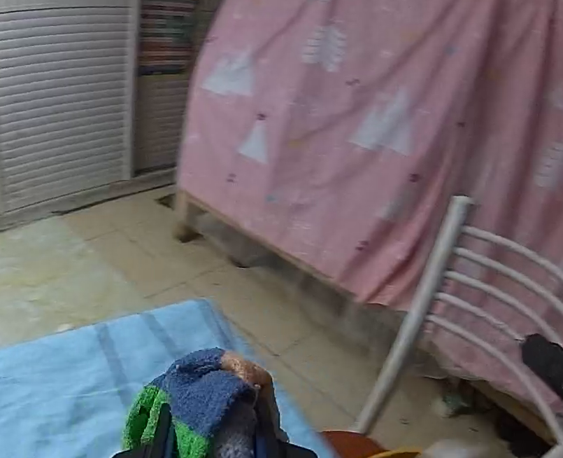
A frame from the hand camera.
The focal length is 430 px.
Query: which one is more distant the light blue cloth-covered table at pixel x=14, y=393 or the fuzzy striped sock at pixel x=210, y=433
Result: light blue cloth-covered table
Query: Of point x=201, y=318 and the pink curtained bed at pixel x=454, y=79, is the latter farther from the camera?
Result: Yes.
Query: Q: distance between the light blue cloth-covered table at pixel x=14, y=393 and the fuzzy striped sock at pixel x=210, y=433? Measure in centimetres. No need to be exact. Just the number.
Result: 25
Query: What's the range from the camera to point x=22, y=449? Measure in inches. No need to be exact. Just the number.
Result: 9
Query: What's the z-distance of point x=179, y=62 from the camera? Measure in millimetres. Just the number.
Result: 2181
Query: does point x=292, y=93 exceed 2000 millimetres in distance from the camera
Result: No.
